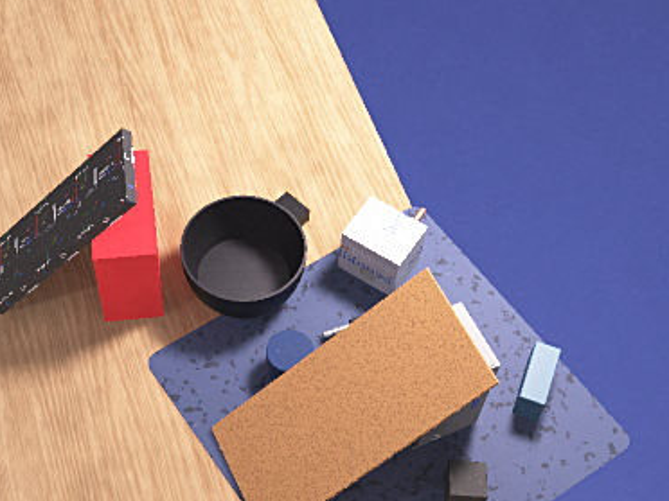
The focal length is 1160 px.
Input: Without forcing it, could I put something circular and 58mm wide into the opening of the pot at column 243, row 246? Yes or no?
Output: Yes.
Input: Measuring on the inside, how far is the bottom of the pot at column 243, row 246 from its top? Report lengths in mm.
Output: 54mm.
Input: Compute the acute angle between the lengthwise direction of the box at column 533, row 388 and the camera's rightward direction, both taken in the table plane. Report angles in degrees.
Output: 71 degrees.
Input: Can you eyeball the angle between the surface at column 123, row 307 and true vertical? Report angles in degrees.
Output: 0 degrees.
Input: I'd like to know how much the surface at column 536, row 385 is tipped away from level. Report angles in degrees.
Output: 0 degrees.
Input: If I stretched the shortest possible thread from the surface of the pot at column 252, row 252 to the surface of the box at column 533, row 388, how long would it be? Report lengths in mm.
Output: 228mm.
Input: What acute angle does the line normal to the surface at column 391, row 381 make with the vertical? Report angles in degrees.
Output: 36 degrees.
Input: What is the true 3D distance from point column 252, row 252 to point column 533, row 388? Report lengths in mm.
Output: 308mm.
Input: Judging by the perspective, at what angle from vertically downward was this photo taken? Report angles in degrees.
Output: 33 degrees.
